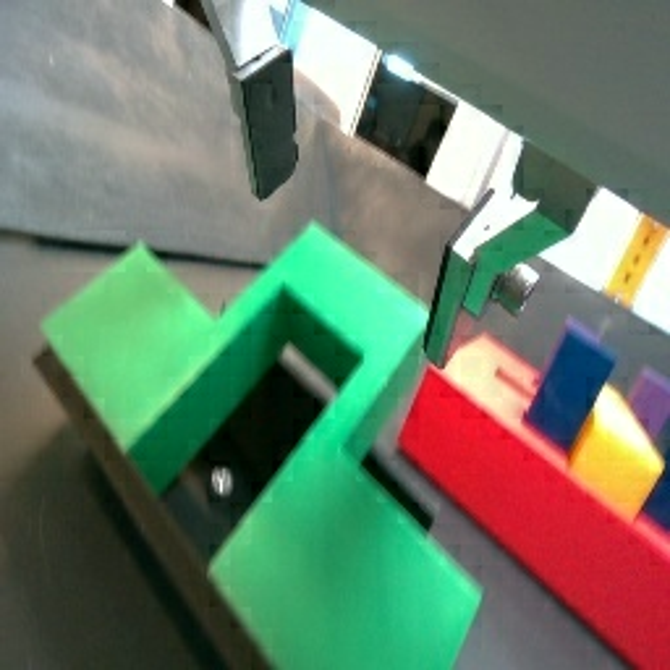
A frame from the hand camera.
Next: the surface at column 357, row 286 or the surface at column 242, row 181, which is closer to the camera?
The surface at column 357, row 286
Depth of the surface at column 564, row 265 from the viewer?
23.1 inches
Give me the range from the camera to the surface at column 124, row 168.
12.7 inches
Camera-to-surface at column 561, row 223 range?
3.3 inches
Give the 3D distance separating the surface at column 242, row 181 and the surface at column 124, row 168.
5.7 inches
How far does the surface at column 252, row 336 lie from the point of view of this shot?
6.2 inches
